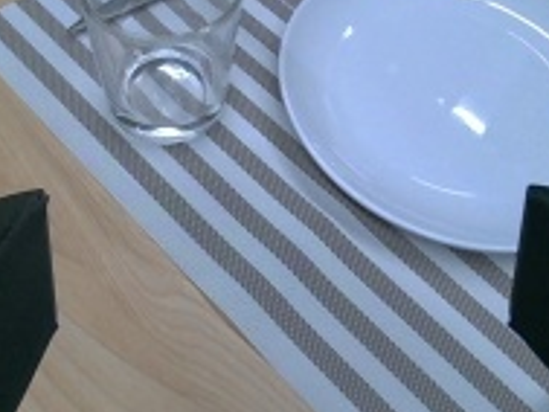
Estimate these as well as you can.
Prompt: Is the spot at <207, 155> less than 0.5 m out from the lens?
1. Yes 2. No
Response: 1.

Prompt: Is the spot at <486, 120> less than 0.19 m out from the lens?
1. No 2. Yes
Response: 1.

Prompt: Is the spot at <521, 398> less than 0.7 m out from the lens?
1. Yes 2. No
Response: 1.

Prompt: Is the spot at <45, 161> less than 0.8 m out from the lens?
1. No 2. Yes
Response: 2.

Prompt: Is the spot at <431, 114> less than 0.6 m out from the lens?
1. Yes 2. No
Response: 1.

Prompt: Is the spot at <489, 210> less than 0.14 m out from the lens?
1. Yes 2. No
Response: 2.

